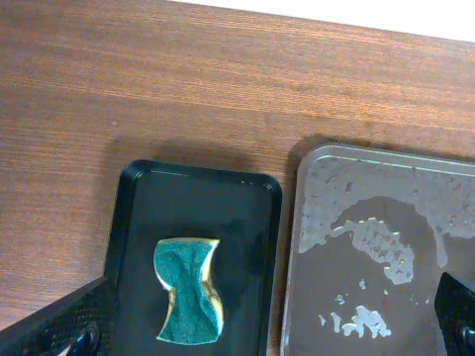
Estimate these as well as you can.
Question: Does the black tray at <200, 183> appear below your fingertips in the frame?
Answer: No.

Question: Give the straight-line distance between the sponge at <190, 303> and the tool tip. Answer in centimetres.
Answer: 30.2 centimetres in a straight line.

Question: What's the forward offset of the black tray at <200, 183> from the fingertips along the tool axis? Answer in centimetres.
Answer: The black tray at <200, 183> is 29.3 centimetres ahead.

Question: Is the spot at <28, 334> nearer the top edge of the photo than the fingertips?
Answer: No.

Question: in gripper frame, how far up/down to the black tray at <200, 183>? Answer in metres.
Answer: It's 0.113 metres down in the gripper's frame.

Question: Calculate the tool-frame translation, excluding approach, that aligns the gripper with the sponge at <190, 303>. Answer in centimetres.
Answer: Go 10.0 centimetres to the left and 21.1 centimetres down.

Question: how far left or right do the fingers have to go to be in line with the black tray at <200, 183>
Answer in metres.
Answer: Probably 0.101 metres to the left.

